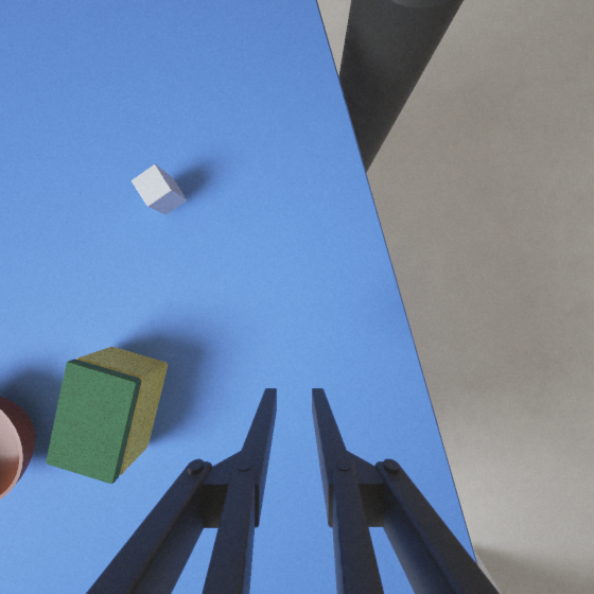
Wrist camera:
how far away is the cube at <159, 190> from the camera in this shot
[cm] No need to be exact.
17 centimeters
How far does the sponge at <105, 413> lie from the point of view of this shot (cm)? No need to be exact.
17 centimeters
please estimate depth for the point at <292, 92>
[cm] No need to be exact.
18 centimeters
Estimate the distance from the camera to the point at <488, 195>. [cm] No need to be exact.
93 centimeters
Need depth of the point at <284, 149> from the camera. [cm] No need to be exact.
19 centimeters
depth of the point at <11, 569>
[cm] No need to be exact.
23 centimeters
Find the depth of the point at <580, 313>. [cm] No need to be exact.
95 centimeters
